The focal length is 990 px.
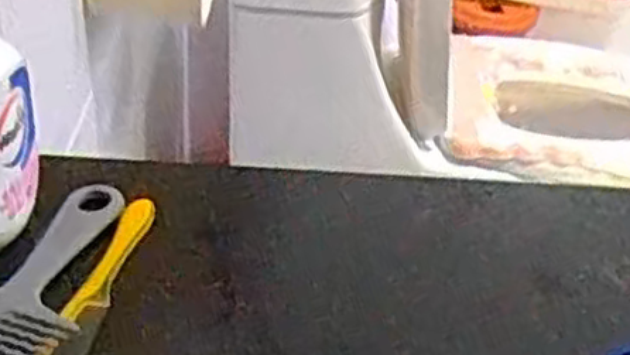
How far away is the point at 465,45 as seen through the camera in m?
1.400

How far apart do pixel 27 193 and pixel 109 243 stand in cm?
5.2

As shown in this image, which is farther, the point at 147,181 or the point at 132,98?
the point at 132,98

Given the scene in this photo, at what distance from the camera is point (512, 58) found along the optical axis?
4.801ft

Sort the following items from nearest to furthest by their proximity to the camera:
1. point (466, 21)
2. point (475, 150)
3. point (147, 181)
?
1. point (147, 181)
2. point (475, 150)
3. point (466, 21)

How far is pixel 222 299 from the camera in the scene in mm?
544

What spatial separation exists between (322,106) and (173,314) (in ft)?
2.447

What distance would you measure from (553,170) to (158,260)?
2.767 feet

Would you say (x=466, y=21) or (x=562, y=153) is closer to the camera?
(x=562, y=153)

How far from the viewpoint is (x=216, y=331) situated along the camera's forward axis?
1.760 feet

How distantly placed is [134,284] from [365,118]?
0.773 metres

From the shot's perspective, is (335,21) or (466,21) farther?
(466,21)

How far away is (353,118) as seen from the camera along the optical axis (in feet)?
4.175

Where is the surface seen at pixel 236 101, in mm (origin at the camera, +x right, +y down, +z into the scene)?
(-96, -94, 1216)

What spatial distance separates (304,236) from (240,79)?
2.164ft

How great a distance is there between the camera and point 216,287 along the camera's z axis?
546mm

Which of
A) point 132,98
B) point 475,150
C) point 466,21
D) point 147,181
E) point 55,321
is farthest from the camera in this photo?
point 466,21

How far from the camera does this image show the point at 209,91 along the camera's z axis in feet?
3.890

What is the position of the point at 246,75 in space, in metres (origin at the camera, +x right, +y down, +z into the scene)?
(-0.083, -0.124, 1.203)

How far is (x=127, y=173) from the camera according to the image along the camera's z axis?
0.582 metres

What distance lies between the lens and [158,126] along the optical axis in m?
1.165

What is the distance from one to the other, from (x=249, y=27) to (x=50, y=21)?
296 mm

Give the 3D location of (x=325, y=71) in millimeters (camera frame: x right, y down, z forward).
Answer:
(13, -132, 1236)
